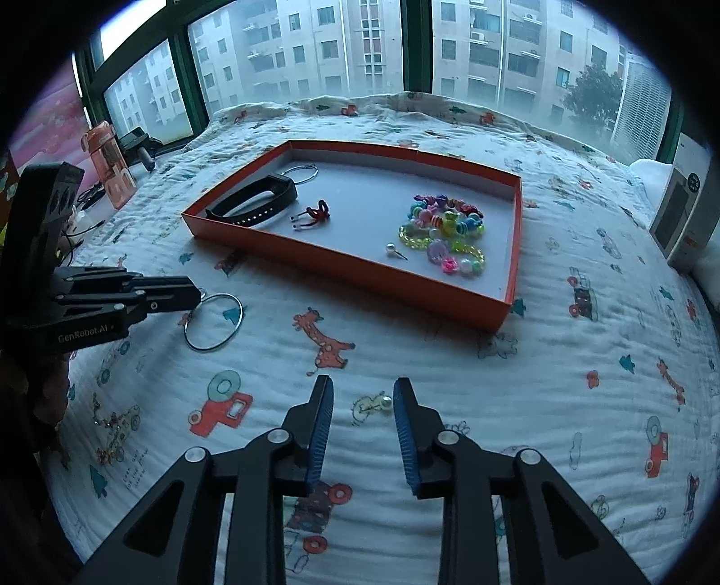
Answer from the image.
Prompt: Is the distance from the camera to point 137,376 greater than the distance to point 231,433? (yes/no)
Response: yes

Prompt: Is the distance from the camera to point 423,532 greater than the distance to the tray seen at 351,270? (yes/no)
Response: no

Prompt: Is the distance from the camera to point 209,448 greater than the distance to point 447,195? (yes/no)
Response: no

Prompt: Is the distance from the camera to point 438,401 greater than the distance to point 380,268? (yes/no)
Response: no

Prompt: Could you work out the distance between the tray seen at 351,270 and point 438,401 (mm)? Just the number.
Response: 94

